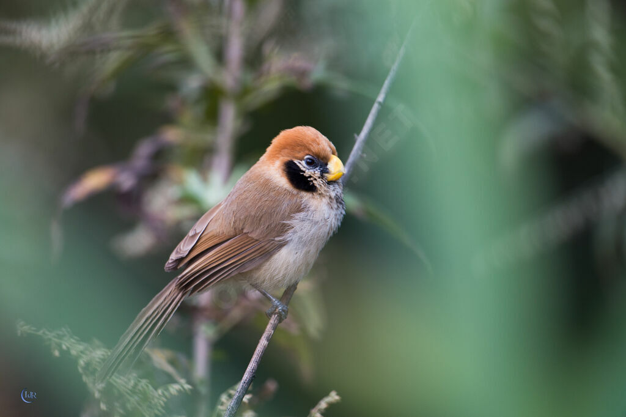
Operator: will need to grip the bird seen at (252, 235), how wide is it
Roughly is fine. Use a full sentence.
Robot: For the bird seen at (252, 235), the width is 6 cm.
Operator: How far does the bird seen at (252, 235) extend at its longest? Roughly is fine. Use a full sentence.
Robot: The span of the bird seen at (252, 235) along its longest direction is 18 cm.
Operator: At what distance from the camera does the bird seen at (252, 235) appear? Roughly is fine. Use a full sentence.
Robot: In this image, the depth of the bird seen at (252, 235) is roughly 46 cm.
